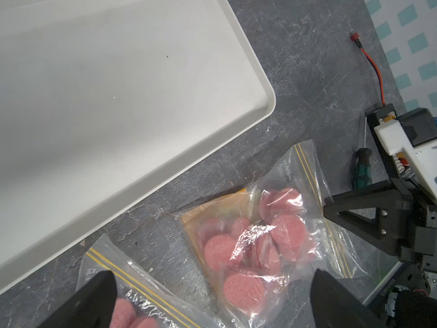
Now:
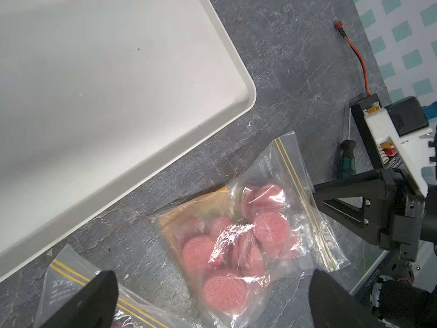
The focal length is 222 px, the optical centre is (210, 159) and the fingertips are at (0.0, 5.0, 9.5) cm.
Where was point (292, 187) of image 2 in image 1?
[310, 192]
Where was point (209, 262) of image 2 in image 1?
[230, 259]
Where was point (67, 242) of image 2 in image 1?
[101, 232]
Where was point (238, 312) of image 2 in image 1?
[257, 311]
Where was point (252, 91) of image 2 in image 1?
[272, 98]
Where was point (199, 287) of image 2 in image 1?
[219, 283]
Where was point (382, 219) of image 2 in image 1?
[400, 229]
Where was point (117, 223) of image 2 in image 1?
[143, 218]
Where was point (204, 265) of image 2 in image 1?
[225, 262]
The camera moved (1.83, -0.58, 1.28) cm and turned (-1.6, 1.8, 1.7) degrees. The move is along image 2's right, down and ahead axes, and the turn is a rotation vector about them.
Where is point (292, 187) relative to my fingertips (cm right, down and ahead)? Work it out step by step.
Match in image 1: (310, 192)
Lens distortion: small
Without the rotation = (310, 192) rotated by (1.6, -1.8, -1.7) degrees = (302, 182)
Disparity in x = 302 - 292 = 10 px
Pixels from centre = 302 - 210 = 92 px
Depth = (focal length · move right - pixels from centre · move ahead) / disparity = (222 · 1.83 - 92 · 1.28) / 10 = (406.26 - 117.76) / 10 = 288.5 / 10 = 28.9 cm
Right of the camera ≈ 10.7 cm
Down from the camera ≈ 3.4 cm
From the fingertips = (right, down, depth) - fingertips = (10.7, 3.4, 28.9) - (0.0, 5.0, 9.5) = (10.7, -1.6, 19.4) cm
Between the fingers? no
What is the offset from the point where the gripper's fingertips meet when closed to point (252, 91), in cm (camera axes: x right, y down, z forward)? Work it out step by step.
Match in image 1: (272, 98)
Lens distortion: small
Without the rotation = (272, 98) rotated by (1.6, -1.8, -1.7) degrees = (263, 90)
Disparity in x = 263 - 252 = 11 px
Pixels from centre = 263 - 210 = 53 px
Depth = (focal length · move right - pixels from centre · move ahead) / disparity = (222 · 1.83 - 53 · 1.28) / 11 = (406.26 - 67.84) / 11 = 338.42 / 11 = 30.8 cm
Right of the camera ≈ 5.8 cm
Down from the camera ≈ -8.9 cm
From the fingertips = (right, down, depth) - fingertips = (5.8, -8.9, 30.8) - (0.0, 5.0, 9.5) = (5.8, -13.9, 21.3) cm
Between the fingers? no
